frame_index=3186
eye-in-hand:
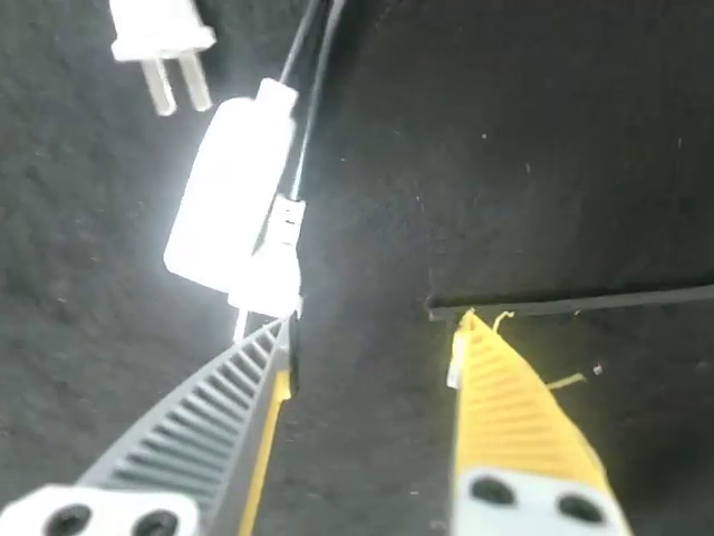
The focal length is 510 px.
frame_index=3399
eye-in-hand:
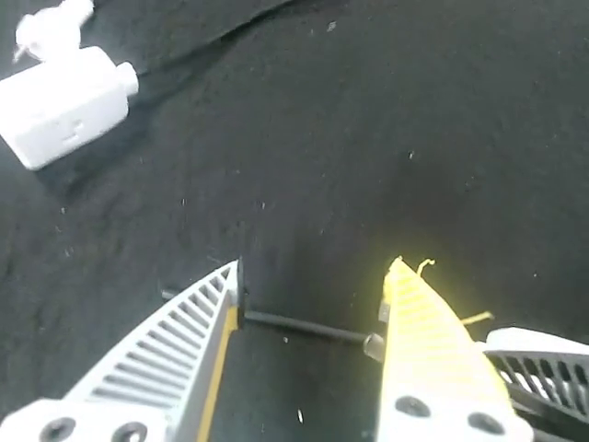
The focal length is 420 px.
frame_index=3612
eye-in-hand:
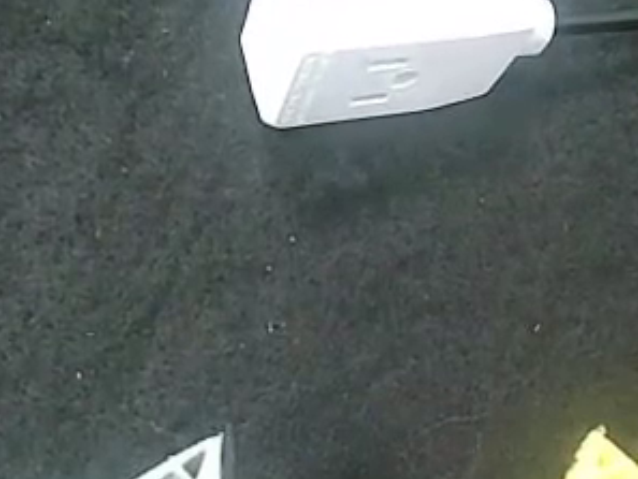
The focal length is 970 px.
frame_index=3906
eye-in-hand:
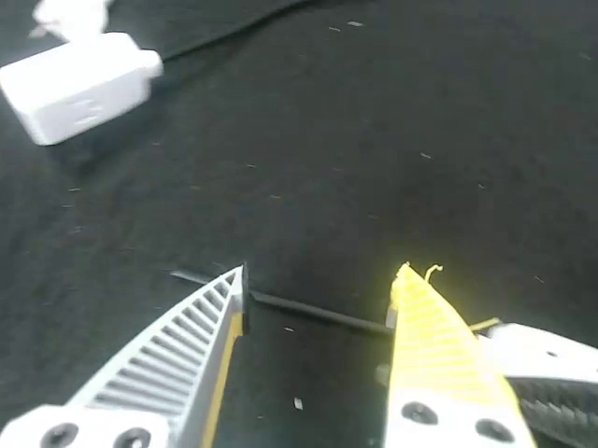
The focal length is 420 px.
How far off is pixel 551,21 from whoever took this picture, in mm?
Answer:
Roughly 272 mm
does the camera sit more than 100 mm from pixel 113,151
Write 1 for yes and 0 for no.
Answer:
1
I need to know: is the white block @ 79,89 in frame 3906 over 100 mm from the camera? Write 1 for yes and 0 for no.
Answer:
1
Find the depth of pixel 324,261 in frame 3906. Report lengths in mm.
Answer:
Roughly 196 mm
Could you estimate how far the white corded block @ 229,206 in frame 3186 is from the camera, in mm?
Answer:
Roughly 132 mm
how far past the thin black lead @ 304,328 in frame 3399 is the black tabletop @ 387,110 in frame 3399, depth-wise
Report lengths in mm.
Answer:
Roughly 47 mm
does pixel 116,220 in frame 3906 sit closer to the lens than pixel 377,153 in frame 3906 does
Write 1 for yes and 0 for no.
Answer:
1
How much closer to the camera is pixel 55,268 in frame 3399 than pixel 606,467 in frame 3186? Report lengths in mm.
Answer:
31 mm
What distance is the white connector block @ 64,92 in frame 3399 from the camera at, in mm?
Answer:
Roughly 170 mm
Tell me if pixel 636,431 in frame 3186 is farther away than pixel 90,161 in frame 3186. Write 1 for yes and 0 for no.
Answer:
1
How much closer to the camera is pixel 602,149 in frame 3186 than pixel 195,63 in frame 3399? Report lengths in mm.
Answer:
63 mm
